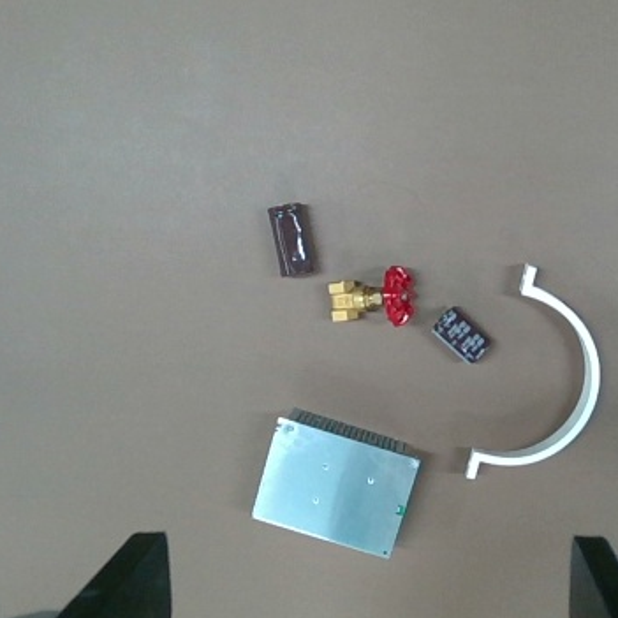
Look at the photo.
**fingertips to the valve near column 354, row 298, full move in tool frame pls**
left by 4.1 cm, up by 3.9 cm and forward by 43.7 cm

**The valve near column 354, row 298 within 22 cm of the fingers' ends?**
no

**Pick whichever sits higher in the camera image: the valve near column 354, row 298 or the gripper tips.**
the valve near column 354, row 298

